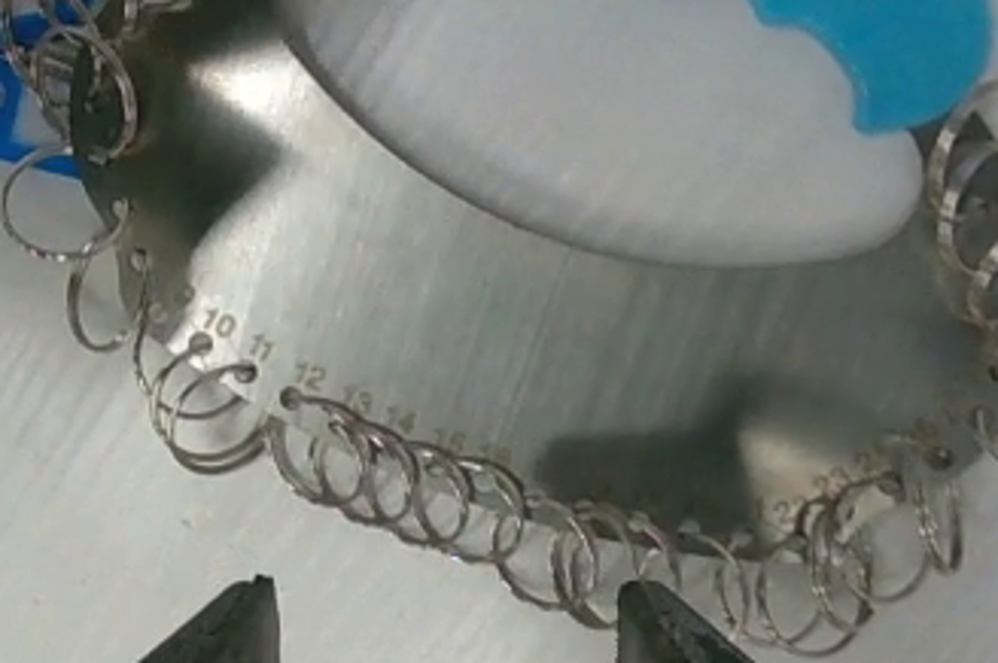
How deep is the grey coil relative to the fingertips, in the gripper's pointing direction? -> About 4.0 cm
